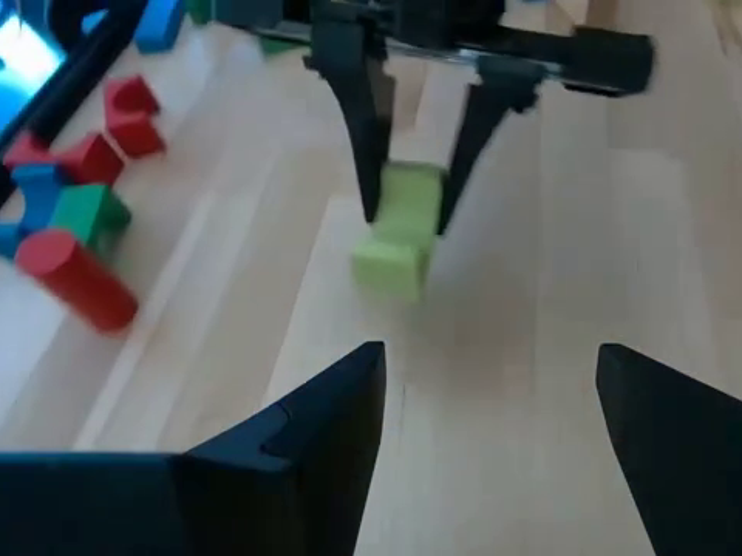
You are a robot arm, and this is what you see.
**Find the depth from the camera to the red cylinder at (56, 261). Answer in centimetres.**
24.8 cm.

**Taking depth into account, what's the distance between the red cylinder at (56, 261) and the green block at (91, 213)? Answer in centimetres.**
6.4 cm.

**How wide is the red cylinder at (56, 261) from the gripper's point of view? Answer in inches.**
1.1 in.

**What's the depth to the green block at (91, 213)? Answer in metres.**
0.301 m.

